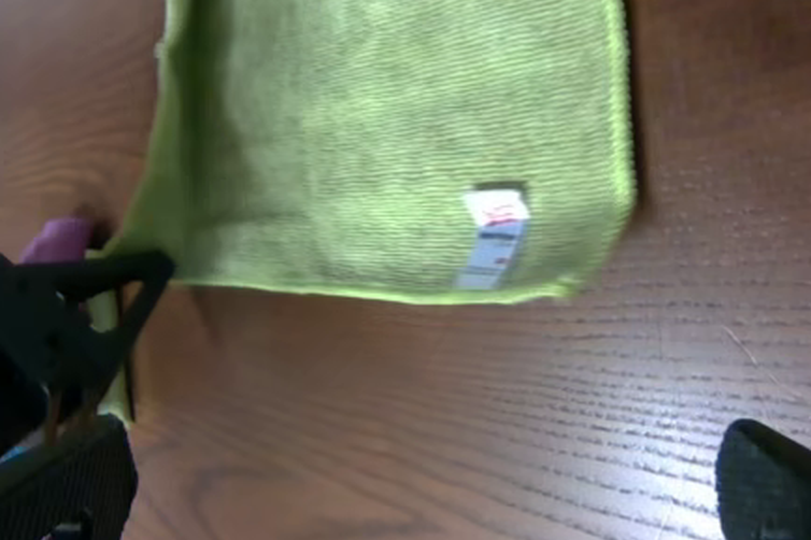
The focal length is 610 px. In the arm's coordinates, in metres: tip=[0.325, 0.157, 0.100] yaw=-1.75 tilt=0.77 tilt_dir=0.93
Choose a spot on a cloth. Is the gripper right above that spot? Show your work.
Cloth: pixel (391, 55)
Spot straight below the gripper: (666, 329)
Gap right in the picture ≈ -0.109 m
Gap up in the picture ≈ 0.091 m
Picture right, in the arm's axes = (cos(yaw), sin(yaw)) = (cos(-1.75), sin(-1.75)) = (-0.178, -0.984)
Picture up, in the arm's axes = (-sin(yaw), cos(yaw)) = (0.984, -0.178)
Move = gap right × picture right + gap up × picture up = -0.109 × (-0.178, -0.984) + 0.091 × (0.984, -0.178) = (0.109, 0.091) m
New position = tip + move = (0.325, 0.157) + (0.109, 0.091) = (0.434, 0.248) m
Distance to move = √(0.109² + 0.091²) = 0.142 m
Lined up (within 0.02 m)? 0.142 ≥ 0.02, so no
